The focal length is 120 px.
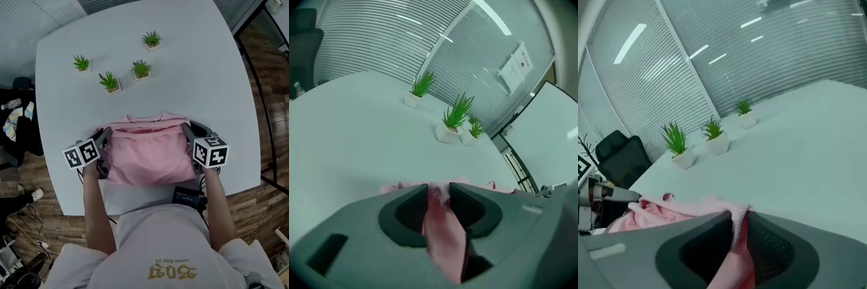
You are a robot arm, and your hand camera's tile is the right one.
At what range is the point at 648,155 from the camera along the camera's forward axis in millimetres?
1418

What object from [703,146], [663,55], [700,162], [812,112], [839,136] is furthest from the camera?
[663,55]

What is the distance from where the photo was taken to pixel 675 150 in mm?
356

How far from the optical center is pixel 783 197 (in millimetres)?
122

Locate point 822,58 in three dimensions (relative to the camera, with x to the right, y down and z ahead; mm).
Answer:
(526, -493, 474)

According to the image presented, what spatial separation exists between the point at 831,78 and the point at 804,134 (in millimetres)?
660

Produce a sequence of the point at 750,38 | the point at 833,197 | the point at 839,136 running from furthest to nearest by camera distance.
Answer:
the point at 750,38
the point at 839,136
the point at 833,197

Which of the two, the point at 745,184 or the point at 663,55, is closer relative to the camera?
the point at 745,184

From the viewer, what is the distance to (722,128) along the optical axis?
54.7 centimetres

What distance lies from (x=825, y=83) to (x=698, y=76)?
28.26 inches

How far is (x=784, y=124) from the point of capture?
278 millimetres

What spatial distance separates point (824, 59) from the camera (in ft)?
1.551

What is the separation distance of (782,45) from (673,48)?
2.218ft

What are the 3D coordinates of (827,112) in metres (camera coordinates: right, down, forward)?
(0.237, -0.079, 0.220)

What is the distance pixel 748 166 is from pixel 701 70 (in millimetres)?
765

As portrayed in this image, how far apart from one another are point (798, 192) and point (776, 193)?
27 mm

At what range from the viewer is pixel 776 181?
5.87 inches

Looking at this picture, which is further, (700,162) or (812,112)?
(700,162)

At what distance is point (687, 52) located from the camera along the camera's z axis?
70.2cm

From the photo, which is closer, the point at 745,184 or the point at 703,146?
the point at 745,184

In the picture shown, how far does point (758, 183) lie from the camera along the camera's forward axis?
16.3 cm

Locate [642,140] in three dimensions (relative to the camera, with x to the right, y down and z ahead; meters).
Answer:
(-0.915, -0.051, 1.313)

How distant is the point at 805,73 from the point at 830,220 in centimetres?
76.5
